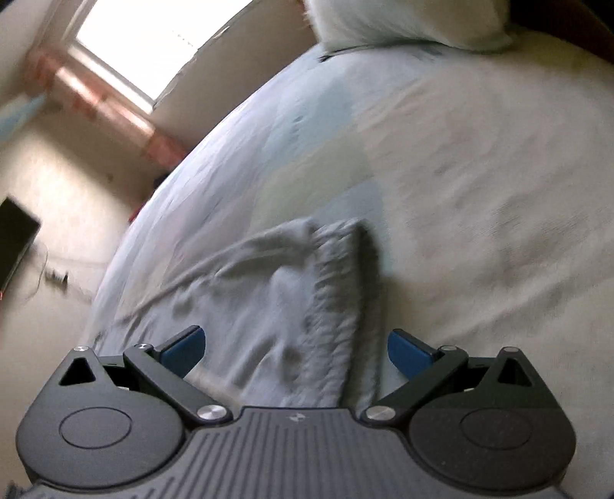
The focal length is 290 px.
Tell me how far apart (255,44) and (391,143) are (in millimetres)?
2133

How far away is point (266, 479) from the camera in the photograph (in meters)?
0.040

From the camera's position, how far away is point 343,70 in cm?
45.7

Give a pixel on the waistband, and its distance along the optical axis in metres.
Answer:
(338, 291), 0.174 metres

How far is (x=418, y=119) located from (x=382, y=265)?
15.9 cm

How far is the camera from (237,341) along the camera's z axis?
0.230 metres

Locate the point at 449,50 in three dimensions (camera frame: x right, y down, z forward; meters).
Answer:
(0.196, -0.278, 0.255)

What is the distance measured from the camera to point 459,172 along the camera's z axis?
6.72 inches

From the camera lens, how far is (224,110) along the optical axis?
2070 millimetres

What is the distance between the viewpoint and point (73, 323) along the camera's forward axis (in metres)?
1.591

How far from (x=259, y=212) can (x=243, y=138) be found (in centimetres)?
39.2

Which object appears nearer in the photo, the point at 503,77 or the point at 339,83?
the point at 503,77

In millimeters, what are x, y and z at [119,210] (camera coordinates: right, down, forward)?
(-1711, -500, 2282)

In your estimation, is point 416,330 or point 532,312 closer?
point 532,312

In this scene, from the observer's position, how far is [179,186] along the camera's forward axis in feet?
2.856

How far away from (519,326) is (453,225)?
0.251 feet

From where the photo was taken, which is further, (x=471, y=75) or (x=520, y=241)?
(x=471, y=75)

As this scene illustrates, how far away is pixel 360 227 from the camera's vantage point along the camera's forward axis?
7.38 inches
